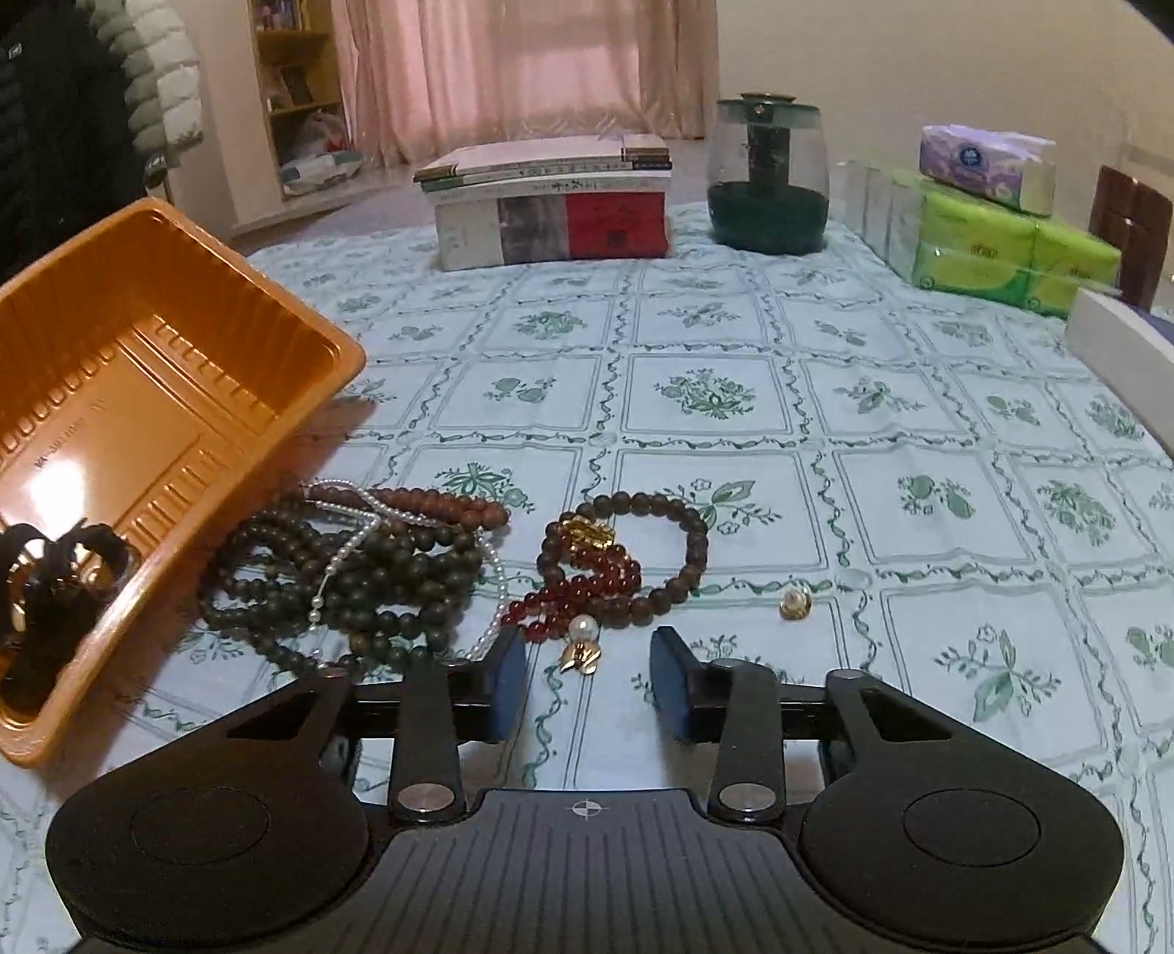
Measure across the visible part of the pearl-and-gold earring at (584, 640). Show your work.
Physical span ≈ 1.8 cm
Edges: (576, 670), (591, 615)
Span in pixels = √((591 − 576)² + (670 − 615)²) = 57 px
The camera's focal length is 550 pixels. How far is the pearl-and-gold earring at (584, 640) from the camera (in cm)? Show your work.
Distance from the camera = focal length × physical span ÷ span in pixels = 550 × 1.8 ÷ 57 = 17.4 cm
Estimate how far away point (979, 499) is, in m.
0.196
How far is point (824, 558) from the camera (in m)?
0.186
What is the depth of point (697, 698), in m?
0.088
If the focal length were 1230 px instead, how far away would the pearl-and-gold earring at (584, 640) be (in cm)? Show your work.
Distance from the camera = focal length × physical span ÷ span in pixels = 1230 × 1.8 ÷ 57 = 38.8 cm
